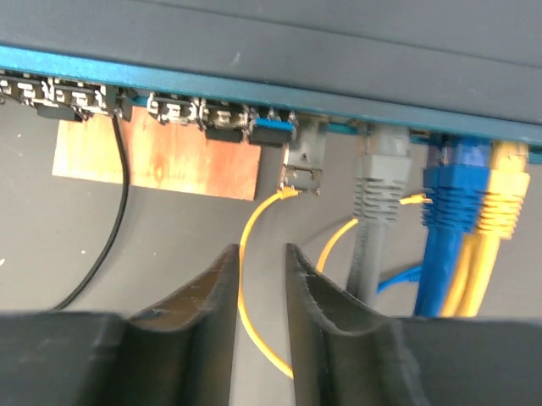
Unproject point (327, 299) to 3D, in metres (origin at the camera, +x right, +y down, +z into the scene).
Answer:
(0.015, 0.024, 0.086)

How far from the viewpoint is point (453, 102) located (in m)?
0.092

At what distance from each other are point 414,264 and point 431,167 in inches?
12.23

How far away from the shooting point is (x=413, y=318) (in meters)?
0.036

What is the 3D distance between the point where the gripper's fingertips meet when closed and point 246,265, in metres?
0.239

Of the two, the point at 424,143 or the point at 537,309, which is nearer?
the point at 424,143

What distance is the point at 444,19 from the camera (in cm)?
9.0

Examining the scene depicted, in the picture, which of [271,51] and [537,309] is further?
[537,309]

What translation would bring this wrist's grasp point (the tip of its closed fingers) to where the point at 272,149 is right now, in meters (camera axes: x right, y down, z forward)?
(0.005, -0.085, 0.232)

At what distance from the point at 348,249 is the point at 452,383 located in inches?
14.46

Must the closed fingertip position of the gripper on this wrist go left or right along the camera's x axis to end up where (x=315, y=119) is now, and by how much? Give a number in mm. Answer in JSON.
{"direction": "right", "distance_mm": 19}

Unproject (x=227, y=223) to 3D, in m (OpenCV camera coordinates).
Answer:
(-0.050, 0.020, 0.380)

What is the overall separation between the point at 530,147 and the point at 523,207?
36.8cm

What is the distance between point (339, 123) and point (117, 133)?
1.011 ft

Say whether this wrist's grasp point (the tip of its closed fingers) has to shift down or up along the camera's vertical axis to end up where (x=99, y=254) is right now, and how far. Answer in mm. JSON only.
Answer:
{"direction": "down", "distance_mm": 35}

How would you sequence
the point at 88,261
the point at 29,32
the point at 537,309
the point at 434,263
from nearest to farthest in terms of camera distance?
the point at 29,32 < the point at 434,263 < the point at 88,261 < the point at 537,309

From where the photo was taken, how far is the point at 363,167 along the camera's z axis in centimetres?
11.0

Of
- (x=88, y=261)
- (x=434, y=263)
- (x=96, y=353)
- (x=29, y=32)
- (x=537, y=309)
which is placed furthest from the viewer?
(x=537, y=309)

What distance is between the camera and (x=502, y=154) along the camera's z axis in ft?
0.351

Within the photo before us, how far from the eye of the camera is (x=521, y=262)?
402mm

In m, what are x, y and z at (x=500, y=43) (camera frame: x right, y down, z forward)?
(0.064, -0.045, 0.092)

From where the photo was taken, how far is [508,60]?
0.093 m

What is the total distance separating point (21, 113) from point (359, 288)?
16.51 inches

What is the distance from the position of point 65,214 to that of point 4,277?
9.7cm

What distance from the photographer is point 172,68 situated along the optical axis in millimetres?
85

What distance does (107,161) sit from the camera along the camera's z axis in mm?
362

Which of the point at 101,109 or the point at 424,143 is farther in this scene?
the point at 424,143
